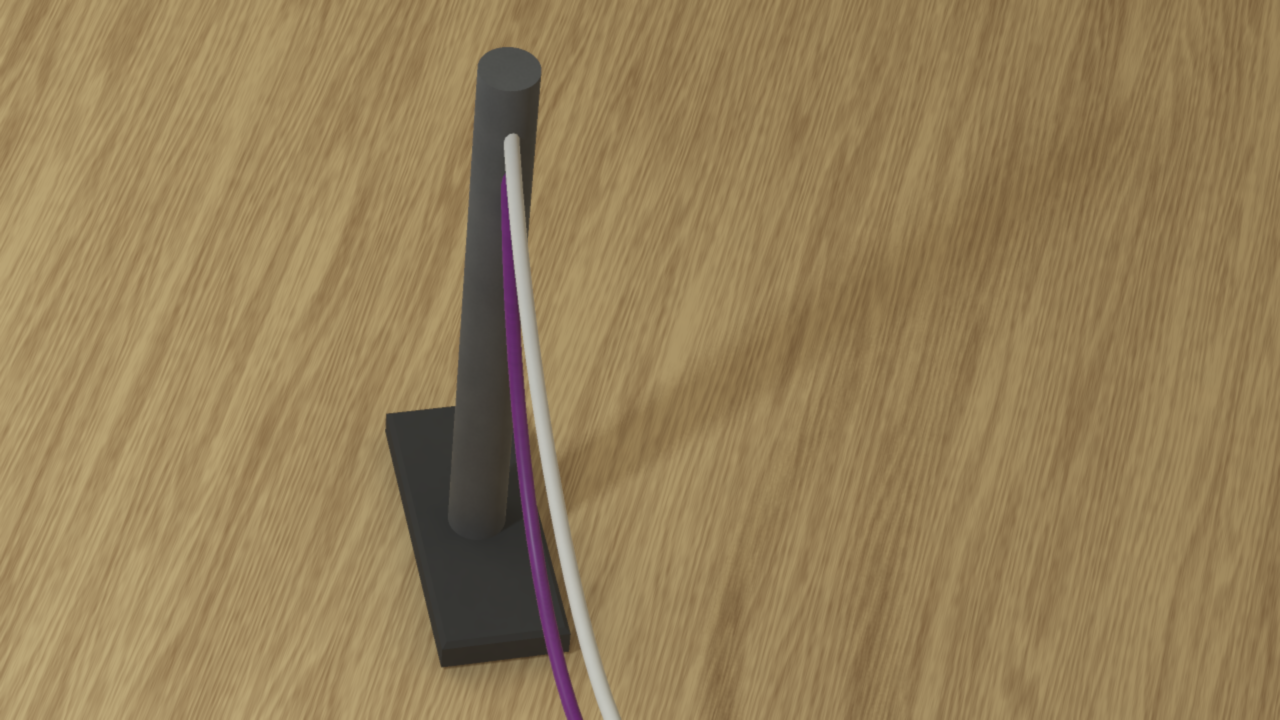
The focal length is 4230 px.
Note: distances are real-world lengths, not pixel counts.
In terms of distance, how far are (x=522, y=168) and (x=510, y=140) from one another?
0.059 feet

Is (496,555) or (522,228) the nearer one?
(522,228)

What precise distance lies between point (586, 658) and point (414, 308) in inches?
13.39

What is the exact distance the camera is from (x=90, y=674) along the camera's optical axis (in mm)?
1613

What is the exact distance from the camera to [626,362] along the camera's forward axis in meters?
1.744

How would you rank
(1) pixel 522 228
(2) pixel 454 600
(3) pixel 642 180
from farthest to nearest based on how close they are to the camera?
(3) pixel 642 180, (2) pixel 454 600, (1) pixel 522 228

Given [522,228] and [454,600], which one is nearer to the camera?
[522,228]

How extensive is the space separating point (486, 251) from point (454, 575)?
162mm

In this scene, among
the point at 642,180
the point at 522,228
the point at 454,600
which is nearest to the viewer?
the point at 522,228

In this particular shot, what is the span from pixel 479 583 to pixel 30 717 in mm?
180

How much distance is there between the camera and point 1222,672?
165.6 centimetres

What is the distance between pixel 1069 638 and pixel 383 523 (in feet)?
0.900

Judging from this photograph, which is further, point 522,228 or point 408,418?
point 408,418

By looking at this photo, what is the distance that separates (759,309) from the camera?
177.0 cm

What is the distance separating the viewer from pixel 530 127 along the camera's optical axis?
1494 millimetres

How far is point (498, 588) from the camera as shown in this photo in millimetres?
1637

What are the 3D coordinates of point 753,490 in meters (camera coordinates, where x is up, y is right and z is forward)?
(-0.053, 0.046, 1.701)

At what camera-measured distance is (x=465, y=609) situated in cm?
162.9

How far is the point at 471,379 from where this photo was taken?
158.8 cm

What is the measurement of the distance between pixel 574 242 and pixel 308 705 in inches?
10.73

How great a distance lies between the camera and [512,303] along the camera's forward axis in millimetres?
1527

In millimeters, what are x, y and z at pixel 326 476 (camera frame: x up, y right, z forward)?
(-47, -125, 1689)

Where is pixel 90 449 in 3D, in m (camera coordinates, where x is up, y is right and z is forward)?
(-0.036, -0.220, 1.689)
